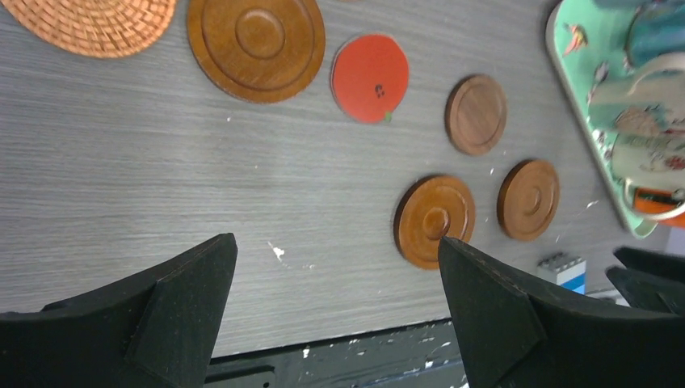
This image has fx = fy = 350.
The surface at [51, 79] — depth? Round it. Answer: 9 inches.
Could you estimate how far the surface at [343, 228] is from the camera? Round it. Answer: 14 inches.
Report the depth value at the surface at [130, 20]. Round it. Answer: 10 inches.
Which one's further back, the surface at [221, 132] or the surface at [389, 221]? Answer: The surface at [389, 221].
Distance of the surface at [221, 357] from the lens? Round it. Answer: 13 inches.
